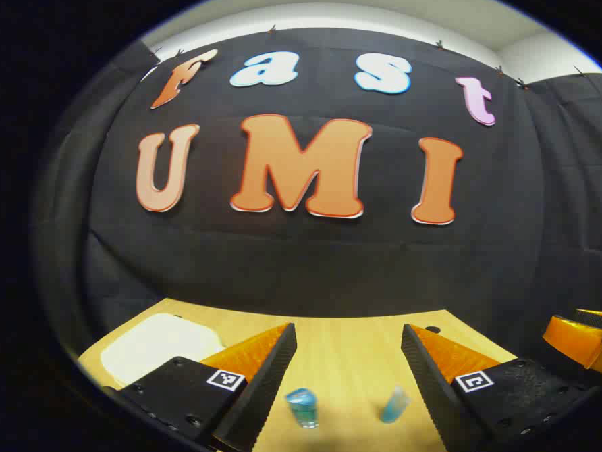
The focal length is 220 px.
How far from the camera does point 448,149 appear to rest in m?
0.47

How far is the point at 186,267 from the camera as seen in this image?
2.051 feet

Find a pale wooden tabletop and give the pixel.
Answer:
(351, 350)

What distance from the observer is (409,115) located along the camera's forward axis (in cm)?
49.8

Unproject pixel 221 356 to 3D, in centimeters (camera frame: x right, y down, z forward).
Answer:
(-4.8, 7.7, 9.1)

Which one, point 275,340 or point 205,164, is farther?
point 205,164

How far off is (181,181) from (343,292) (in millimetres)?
611

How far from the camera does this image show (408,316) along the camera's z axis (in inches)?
23.98

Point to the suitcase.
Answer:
[159,347]

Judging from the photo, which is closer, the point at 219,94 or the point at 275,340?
the point at 275,340

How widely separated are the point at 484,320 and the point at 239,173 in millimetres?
949

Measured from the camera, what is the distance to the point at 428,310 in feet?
1.82

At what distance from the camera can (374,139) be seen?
527mm

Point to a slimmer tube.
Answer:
(395, 405)

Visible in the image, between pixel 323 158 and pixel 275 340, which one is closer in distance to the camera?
pixel 275 340

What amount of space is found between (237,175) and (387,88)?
0.52 m

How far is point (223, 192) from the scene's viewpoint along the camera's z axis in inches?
22.32

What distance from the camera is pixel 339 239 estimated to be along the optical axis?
0.58 metres

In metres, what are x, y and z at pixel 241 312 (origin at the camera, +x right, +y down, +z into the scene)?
(-0.213, 0.317, 0.651)

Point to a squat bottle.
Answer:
(302, 406)

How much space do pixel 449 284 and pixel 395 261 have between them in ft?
0.66
